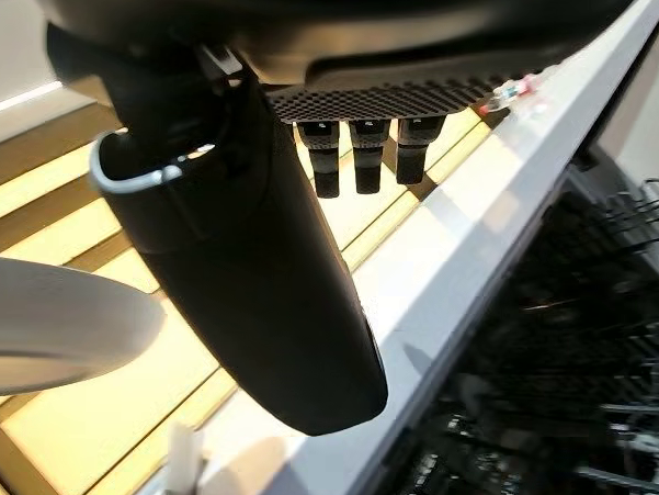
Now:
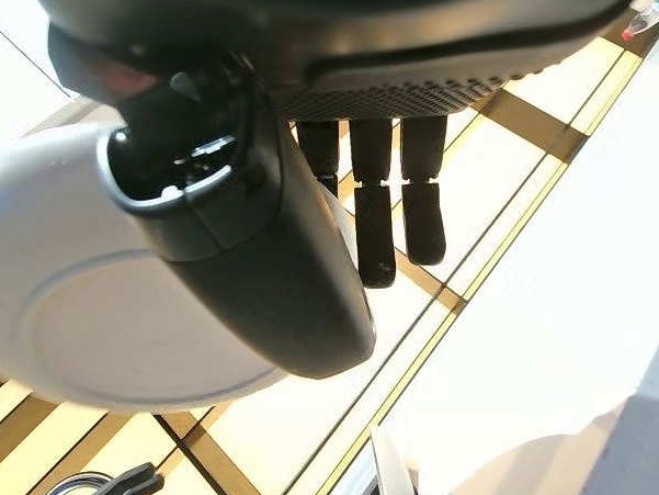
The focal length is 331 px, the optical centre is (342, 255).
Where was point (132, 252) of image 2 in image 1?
out of view
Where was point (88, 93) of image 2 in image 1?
on the gripper
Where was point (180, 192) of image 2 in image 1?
moved
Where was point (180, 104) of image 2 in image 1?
on the gripper
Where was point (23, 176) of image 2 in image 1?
out of view
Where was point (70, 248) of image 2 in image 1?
out of view
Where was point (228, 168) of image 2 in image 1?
moved
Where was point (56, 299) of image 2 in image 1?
out of view
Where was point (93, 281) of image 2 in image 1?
out of view
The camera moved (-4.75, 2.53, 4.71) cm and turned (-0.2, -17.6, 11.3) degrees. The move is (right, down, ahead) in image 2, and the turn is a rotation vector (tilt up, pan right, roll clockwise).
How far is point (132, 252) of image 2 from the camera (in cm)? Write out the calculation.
Same point in image 1: out of view, so can't triangulate
Depth ≈ 12.6 cm
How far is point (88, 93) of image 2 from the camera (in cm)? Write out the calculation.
Same point in image 1: it moves with the camera, so can't triangulate
Depth ≈ 5.6 cm
